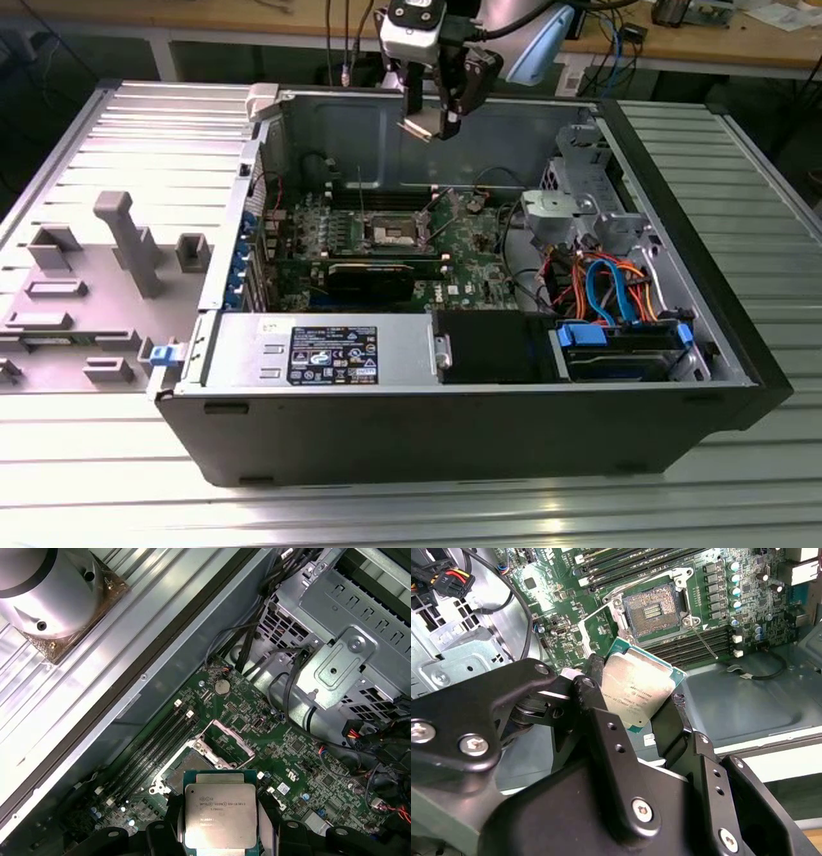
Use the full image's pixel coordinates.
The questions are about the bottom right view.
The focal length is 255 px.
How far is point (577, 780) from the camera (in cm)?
7.1
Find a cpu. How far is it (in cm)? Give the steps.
Location: (637, 694)
Edges: (603, 668), (662, 704)
Size in pixels = sqrt((662 - 603)**2 + (704 - 668)**2) = 69 px
Physical size ~ 4.1 cm
Distance = focal length * physical size / size in pixels = 255 * 4.1 / 69 = 15.2 cm
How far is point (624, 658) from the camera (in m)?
0.134
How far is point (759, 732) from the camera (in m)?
0.232
